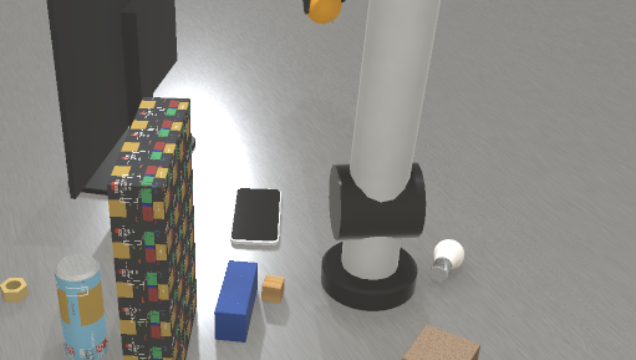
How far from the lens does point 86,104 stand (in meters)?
1.239

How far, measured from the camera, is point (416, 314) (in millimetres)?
1188

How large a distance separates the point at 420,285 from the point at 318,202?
0.825ft

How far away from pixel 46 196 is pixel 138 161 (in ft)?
1.849

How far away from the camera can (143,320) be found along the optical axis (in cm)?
94.1

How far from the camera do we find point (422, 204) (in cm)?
113.1

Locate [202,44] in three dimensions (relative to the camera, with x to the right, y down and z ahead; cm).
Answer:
(-25.7, -30.2, 196.8)

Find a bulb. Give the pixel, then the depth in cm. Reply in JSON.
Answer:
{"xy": [446, 259], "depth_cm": 124.3}

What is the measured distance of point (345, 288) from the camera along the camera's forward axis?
1178mm

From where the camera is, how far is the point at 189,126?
1.034 m

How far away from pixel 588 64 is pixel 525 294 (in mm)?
860

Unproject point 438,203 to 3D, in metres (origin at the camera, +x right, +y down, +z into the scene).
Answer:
(0.191, 0.038, 1.432)

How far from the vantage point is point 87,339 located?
104.9cm

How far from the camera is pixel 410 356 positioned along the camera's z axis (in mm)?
1008
